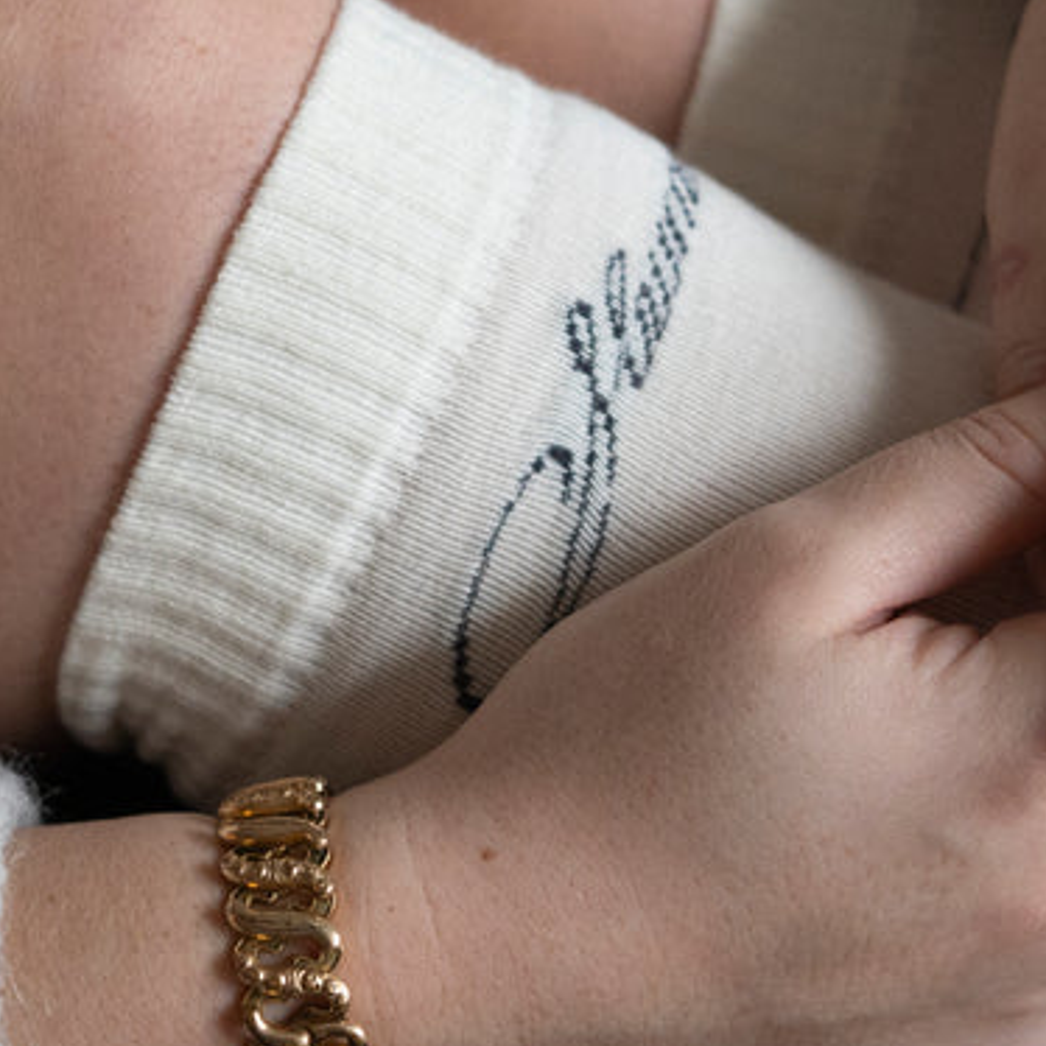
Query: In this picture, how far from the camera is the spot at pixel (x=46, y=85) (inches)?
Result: about 21.3 in
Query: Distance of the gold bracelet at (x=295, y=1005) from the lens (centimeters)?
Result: about 53.1 cm
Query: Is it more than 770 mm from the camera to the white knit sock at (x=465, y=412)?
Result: no
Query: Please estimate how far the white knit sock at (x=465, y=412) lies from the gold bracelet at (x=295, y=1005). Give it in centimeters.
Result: about 8.8 cm
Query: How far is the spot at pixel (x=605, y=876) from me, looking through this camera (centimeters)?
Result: about 52.7 cm
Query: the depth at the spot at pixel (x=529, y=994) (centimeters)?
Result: about 53.2 cm
